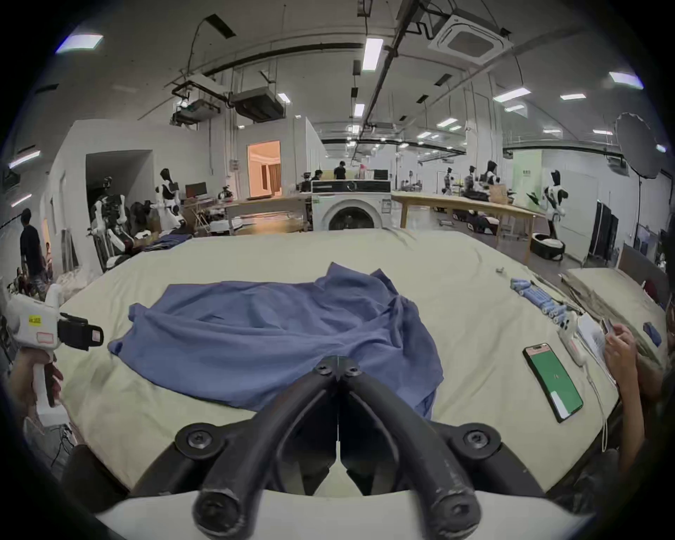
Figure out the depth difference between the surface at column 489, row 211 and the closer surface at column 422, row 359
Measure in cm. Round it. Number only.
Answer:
108
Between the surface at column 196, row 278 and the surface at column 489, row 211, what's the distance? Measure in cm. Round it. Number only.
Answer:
195
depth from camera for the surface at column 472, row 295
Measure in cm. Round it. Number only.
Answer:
42
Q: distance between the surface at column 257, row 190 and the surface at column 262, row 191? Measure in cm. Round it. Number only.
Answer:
16
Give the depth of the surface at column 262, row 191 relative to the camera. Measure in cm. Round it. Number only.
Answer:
616
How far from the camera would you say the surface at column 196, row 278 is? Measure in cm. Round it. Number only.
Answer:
53
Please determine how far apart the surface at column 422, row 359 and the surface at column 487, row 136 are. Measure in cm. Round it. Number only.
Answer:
720
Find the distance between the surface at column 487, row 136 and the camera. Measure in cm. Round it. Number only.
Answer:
404
